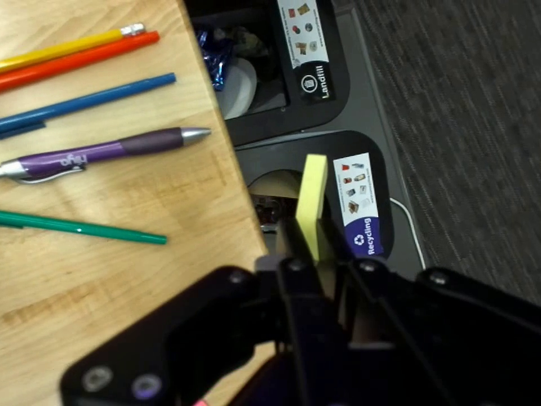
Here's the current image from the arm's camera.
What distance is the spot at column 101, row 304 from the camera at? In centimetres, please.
26.3
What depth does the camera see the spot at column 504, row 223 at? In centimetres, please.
162.6
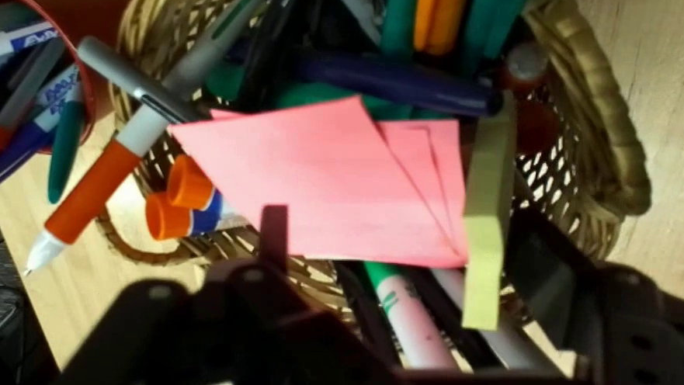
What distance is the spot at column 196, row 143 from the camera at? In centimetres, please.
17.9
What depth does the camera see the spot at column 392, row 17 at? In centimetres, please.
15.3
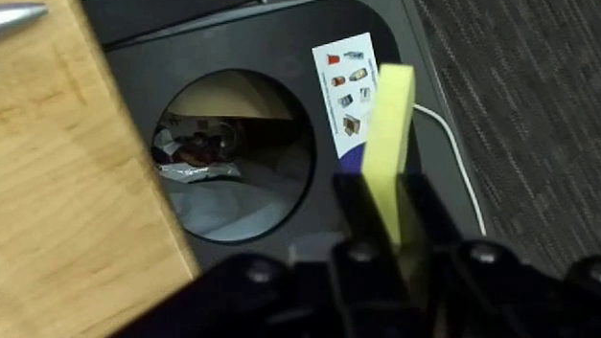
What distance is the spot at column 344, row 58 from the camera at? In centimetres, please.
81.6
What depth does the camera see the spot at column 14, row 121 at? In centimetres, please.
25.4
